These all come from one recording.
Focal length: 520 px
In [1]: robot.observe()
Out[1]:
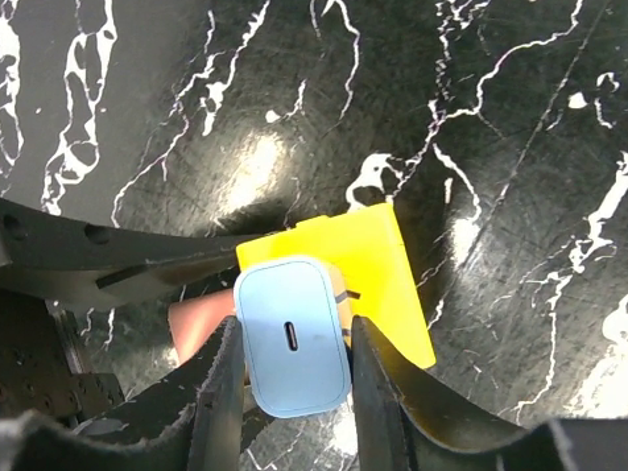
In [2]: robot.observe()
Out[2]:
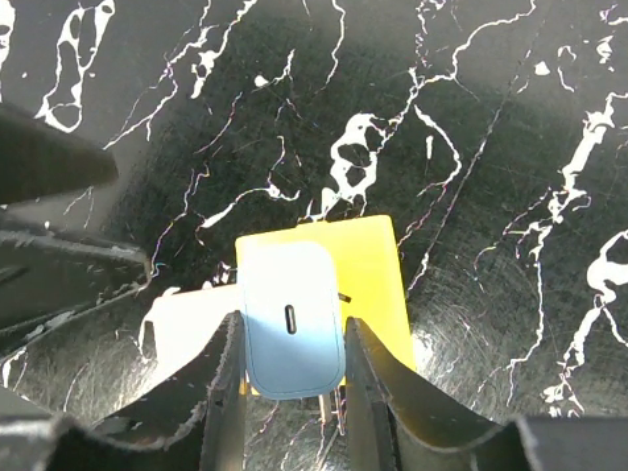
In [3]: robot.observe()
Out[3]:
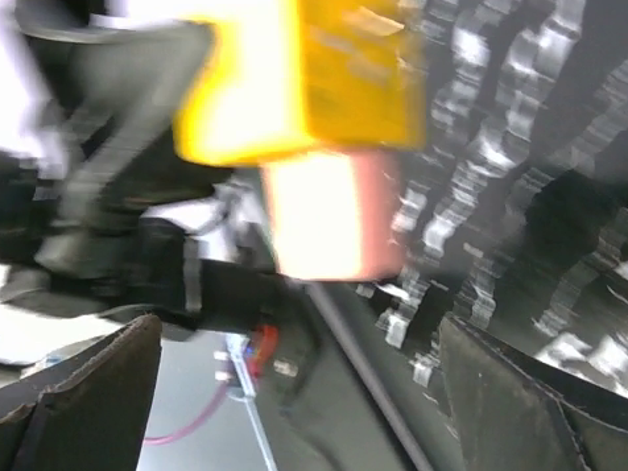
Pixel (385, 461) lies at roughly 31.1 cm from the camera.
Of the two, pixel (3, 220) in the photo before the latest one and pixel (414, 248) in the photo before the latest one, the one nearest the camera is pixel (3, 220) in the photo before the latest one.
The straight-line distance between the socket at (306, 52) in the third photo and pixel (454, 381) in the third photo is 10.0 cm.
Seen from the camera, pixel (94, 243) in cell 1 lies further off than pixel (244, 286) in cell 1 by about 2.6 cm.
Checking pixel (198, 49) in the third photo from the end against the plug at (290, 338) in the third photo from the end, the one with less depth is the plug at (290, 338) in the third photo from the end.
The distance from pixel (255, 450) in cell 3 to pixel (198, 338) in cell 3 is 20.6 cm.
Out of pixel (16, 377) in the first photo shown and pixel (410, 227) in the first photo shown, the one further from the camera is pixel (410, 227) in the first photo shown.
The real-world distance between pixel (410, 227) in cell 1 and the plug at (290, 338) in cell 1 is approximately 12.1 cm.
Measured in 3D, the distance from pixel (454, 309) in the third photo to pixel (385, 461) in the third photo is 10.4 cm.
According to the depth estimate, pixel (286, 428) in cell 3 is 40.8 cm from the camera.
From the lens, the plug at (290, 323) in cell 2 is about 14.0 cm away.
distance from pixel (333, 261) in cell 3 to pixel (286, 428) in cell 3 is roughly 27.5 cm
